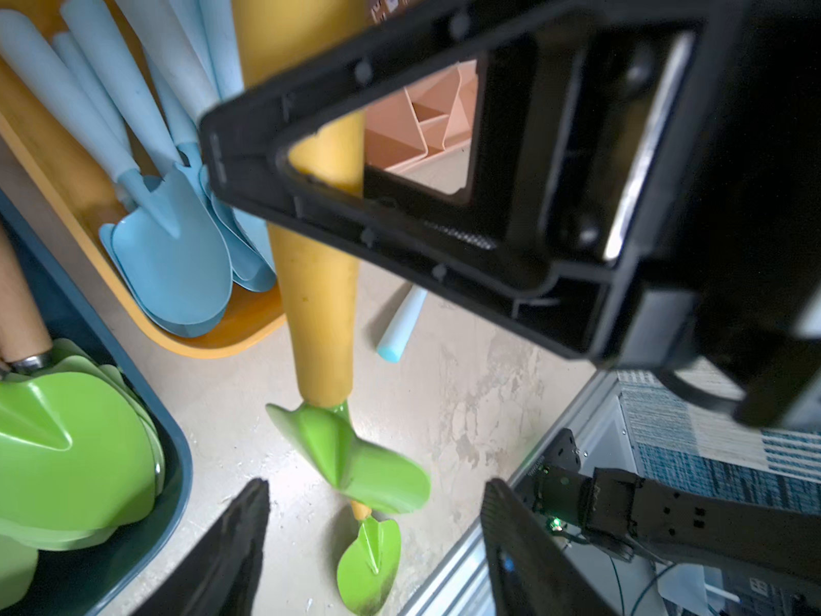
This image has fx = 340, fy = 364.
The lateral shift required before the jaws line up with the handle seen at 121,84 is 16.3 cm to the left.
The lateral shift required before the jaws line up with the yellow tray seen at 66,174 is 20.7 cm to the left.
The depth of the yellow tray seen at 66,174 is 22.6 cm.
